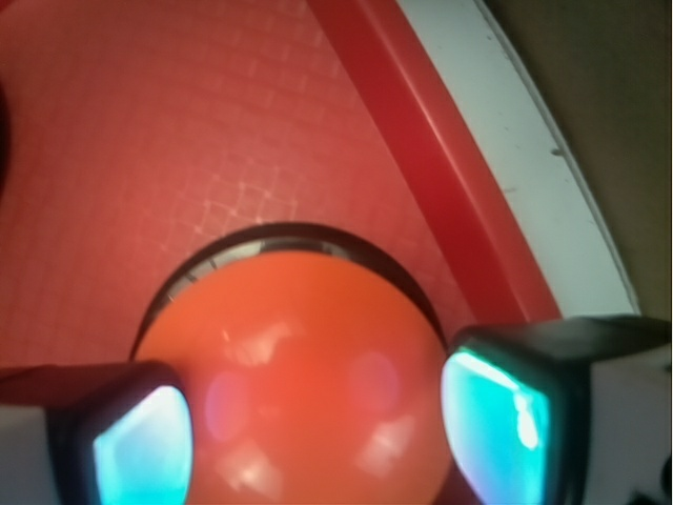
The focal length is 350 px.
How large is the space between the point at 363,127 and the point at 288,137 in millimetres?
24

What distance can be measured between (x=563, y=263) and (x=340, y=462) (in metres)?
0.101

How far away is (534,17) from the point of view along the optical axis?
0.340ft

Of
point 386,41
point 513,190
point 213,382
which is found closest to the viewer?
point 213,382

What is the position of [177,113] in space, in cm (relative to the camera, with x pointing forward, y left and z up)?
(10.6, 4.4, 4.5)

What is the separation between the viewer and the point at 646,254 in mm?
106

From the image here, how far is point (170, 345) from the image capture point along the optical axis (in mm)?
70

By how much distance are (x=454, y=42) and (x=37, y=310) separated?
0.532ft

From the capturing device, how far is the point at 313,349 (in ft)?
0.229

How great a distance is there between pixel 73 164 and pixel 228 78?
0.055m

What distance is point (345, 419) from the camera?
0.228 ft

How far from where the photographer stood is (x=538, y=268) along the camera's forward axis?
93 millimetres

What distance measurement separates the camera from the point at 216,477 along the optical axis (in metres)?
0.069

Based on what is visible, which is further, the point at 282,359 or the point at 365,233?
the point at 365,233

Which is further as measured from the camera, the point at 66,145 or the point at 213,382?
the point at 66,145

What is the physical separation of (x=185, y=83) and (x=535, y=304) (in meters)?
0.123

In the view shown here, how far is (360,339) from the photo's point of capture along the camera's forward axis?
7.1 centimetres

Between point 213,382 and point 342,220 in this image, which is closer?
point 213,382

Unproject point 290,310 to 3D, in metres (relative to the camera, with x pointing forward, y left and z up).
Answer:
(0.070, 0.006, -0.011)

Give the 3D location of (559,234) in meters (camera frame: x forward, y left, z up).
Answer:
(0.116, -0.083, 0.008)

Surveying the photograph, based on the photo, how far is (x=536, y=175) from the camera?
0.381 feet

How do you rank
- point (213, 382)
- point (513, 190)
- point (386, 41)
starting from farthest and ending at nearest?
point (513, 190), point (386, 41), point (213, 382)

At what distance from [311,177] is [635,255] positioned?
0.114 metres
